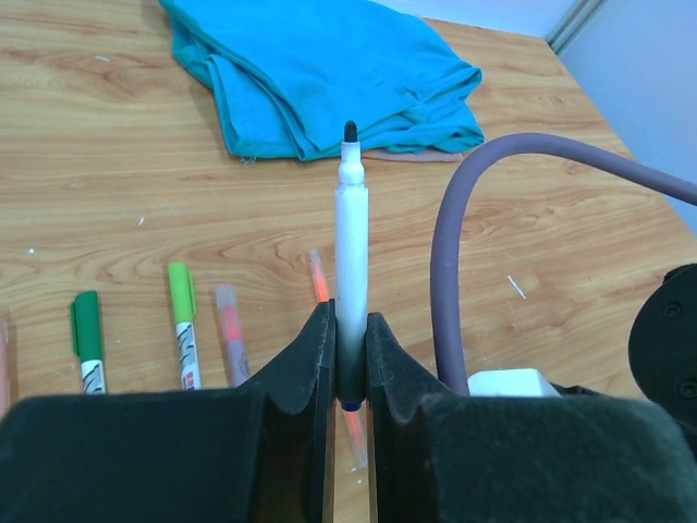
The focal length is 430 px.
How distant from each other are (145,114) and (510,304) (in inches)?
13.65

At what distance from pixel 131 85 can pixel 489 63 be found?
47.9 cm

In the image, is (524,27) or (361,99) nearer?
(361,99)

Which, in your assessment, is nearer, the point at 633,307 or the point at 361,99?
the point at 361,99

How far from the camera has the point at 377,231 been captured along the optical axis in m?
0.37

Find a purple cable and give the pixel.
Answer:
(453, 240)

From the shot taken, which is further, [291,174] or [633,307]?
[633,307]

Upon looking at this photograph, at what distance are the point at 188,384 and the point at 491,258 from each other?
287 mm

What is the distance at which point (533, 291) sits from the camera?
0.40 metres

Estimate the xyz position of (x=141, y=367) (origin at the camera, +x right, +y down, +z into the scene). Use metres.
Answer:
(-0.124, 0.059, 0.245)

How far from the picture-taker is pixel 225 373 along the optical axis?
26.1cm

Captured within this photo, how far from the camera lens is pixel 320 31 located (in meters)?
0.43

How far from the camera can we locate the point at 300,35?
406mm

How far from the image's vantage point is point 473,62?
1.928ft

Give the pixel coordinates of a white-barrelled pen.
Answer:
[350, 245]

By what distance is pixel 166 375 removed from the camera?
0.814ft

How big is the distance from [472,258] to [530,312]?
72 millimetres

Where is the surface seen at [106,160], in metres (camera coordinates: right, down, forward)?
(-0.178, -0.075, 0.302)

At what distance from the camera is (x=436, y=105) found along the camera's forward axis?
0.45 m
